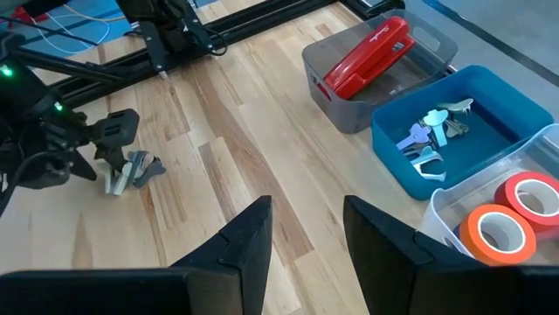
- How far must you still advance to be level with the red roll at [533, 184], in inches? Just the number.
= 7.3
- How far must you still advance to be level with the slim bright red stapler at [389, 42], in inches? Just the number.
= 14.2
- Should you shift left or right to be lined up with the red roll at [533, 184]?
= right
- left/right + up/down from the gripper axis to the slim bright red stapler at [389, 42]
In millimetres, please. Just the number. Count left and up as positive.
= -145, 68
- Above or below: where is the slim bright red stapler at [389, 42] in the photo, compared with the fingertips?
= above
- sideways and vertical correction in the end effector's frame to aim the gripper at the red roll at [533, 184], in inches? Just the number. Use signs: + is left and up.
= -10.4, -3.2
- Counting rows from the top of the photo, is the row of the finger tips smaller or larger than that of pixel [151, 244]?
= smaller
